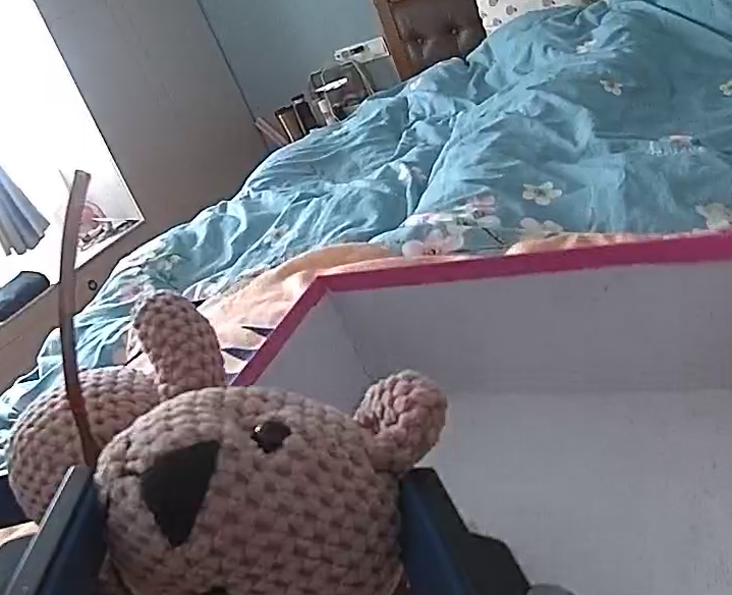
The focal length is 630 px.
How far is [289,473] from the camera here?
100 millimetres

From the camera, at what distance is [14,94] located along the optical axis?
2.26m

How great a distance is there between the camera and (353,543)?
0.10 metres

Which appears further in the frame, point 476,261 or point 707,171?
point 707,171

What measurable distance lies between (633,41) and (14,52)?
2.35 metres

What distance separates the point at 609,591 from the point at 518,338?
0.16 metres

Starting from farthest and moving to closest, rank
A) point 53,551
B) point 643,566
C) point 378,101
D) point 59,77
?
1. point 59,77
2. point 378,101
3. point 643,566
4. point 53,551

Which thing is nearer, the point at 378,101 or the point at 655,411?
the point at 655,411

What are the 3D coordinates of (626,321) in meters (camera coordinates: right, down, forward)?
(0.147, 0.012, 0.330)

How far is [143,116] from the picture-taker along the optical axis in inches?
97.65

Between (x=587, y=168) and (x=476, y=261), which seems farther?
(x=587, y=168)

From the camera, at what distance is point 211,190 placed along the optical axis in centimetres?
277.1

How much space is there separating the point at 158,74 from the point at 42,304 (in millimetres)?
1138

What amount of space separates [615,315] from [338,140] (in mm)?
1395

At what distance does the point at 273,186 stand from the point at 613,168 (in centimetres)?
83.7

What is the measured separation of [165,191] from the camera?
257.7cm

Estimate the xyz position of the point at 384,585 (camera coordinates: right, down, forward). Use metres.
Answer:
(0.005, 0.051, 0.104)

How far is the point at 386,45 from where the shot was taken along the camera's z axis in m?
2.38

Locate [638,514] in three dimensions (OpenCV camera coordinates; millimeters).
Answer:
(146, 108, 290)

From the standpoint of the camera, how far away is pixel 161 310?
13.7cm

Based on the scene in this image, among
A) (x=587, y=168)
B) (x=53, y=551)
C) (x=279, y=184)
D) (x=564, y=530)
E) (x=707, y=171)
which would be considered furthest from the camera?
(x=279, y=184)

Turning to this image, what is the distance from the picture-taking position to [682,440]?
1.038ft

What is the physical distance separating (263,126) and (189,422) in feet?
9.71
